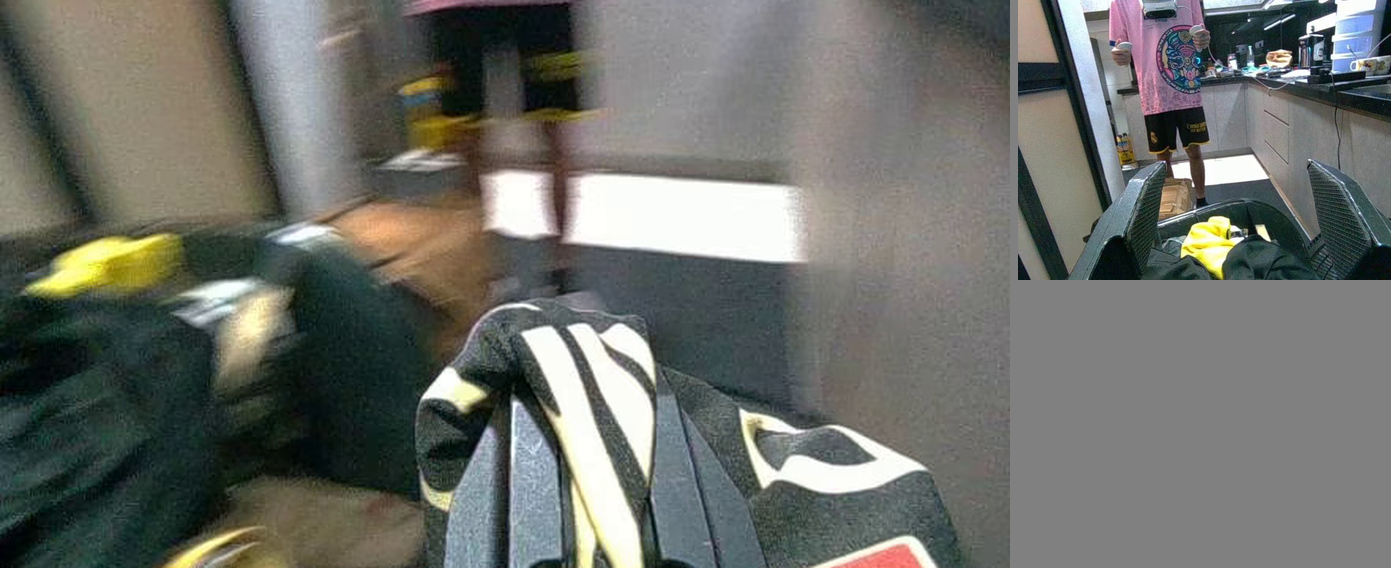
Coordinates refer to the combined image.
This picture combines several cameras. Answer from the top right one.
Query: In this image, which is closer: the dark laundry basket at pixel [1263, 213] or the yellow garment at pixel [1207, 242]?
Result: the yellow garment
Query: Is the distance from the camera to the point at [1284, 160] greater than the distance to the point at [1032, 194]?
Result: yes
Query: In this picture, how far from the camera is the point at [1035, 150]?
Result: roughly 75.3cm
